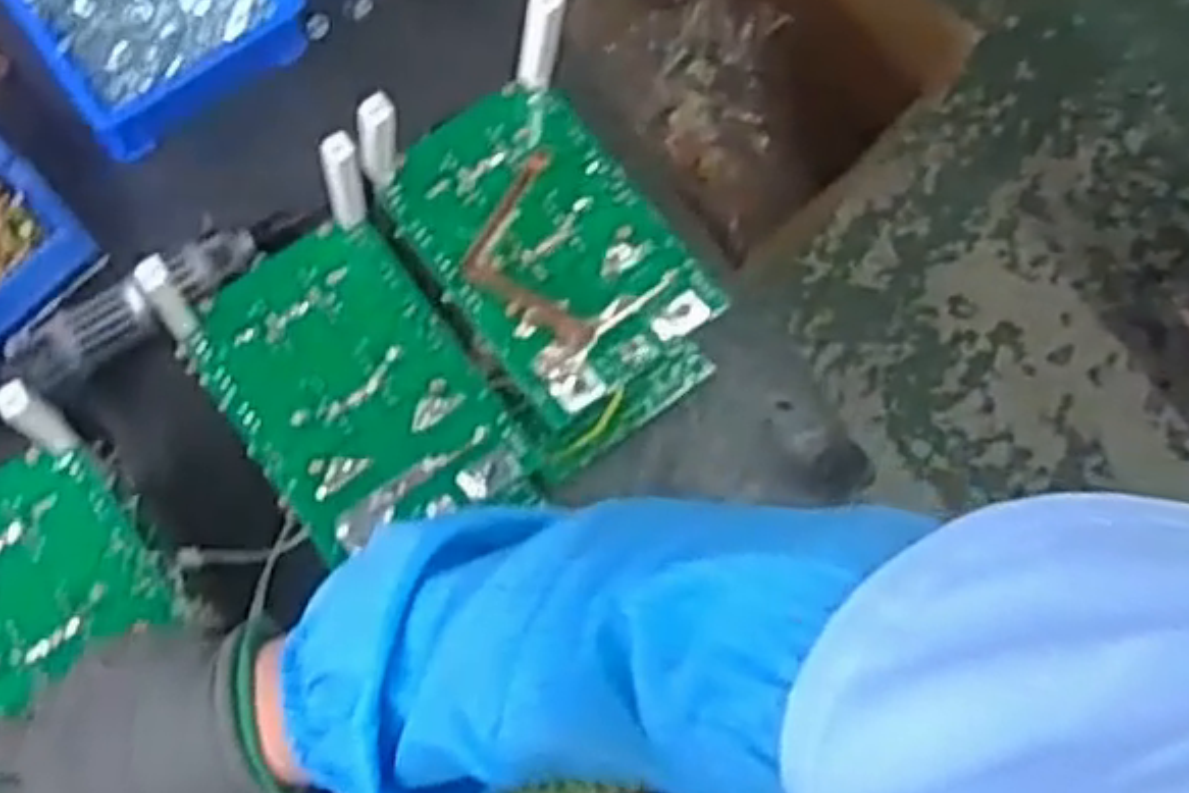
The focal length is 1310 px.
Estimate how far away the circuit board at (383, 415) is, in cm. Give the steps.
Edge pixels: (315, 229), (511, 506)
Actual size ≈ 16.7 cm
Size in the image = √((511 - 315)² + (506 - 229)²) = 339 px
Depth = focal length · actual size / size in the image = 1310 · 16.7 / 339 = 64.5 cm
